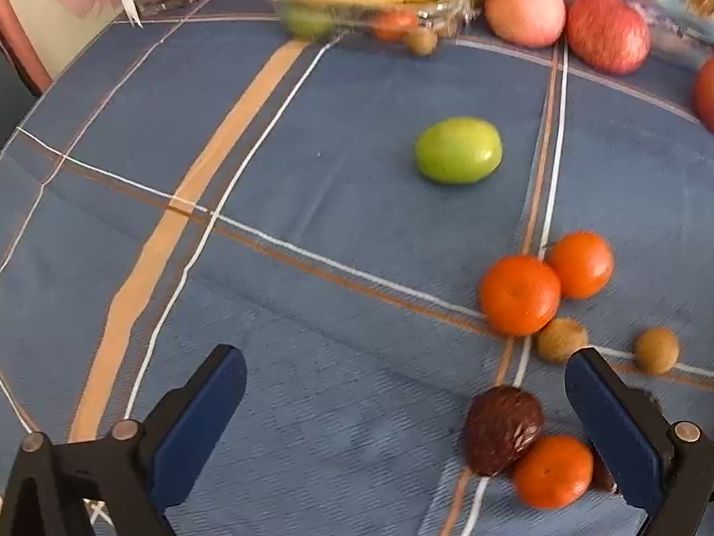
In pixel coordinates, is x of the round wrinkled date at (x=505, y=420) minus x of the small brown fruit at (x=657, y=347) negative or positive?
negative
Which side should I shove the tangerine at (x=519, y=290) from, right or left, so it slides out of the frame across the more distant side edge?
right
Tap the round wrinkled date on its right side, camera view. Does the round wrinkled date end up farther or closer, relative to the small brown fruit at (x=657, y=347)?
farther
